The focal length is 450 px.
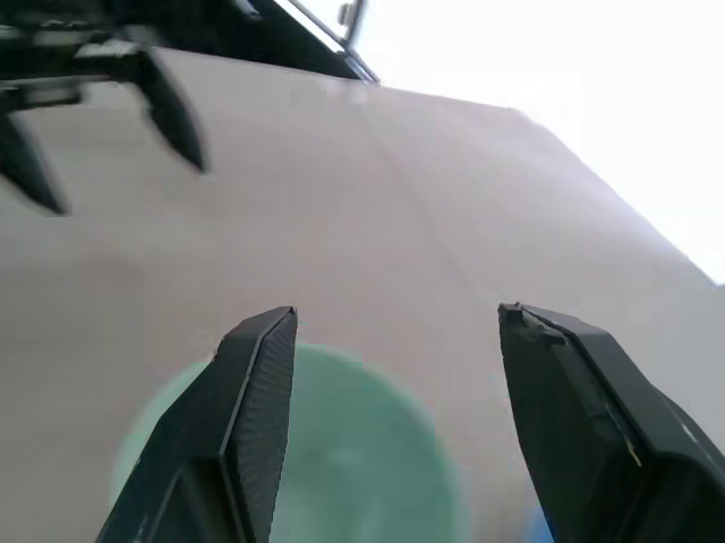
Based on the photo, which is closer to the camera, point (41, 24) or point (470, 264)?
point (41, 24)

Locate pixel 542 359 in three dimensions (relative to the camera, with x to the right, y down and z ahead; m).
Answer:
(0.032, 0.015, 0.076)

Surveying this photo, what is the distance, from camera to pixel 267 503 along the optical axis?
71 mm

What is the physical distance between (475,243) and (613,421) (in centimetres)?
39.0

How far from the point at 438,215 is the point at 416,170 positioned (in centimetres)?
7.9

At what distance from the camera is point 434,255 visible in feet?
1.330

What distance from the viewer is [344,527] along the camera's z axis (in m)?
0.210

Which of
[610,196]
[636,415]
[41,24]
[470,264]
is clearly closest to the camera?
[636,415]

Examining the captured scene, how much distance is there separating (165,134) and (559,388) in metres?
0.251

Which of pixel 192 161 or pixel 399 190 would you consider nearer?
pixel 192 161

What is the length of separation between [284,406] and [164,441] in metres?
0.030

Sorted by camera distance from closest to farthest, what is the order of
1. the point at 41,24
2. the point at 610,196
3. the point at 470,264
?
the point at 41,24, the point at 470,264, the point at 610,196

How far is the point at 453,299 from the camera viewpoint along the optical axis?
1.210ft

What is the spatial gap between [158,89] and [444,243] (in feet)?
0.890

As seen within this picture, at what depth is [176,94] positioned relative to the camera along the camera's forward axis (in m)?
0.257

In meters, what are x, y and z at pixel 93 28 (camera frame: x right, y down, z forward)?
(-0.132, -0.122, 0.222)

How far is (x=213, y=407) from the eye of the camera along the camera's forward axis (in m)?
0.063

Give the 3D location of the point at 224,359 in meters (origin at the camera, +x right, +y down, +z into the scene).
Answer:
(-0.021, 0.014, 0.072)

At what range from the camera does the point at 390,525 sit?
8.10 inches

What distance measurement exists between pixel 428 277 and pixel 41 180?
276mm

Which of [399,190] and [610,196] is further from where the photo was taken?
[610,196]

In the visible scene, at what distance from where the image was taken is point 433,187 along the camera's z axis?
491mm

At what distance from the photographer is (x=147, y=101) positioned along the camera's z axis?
0.252 meters
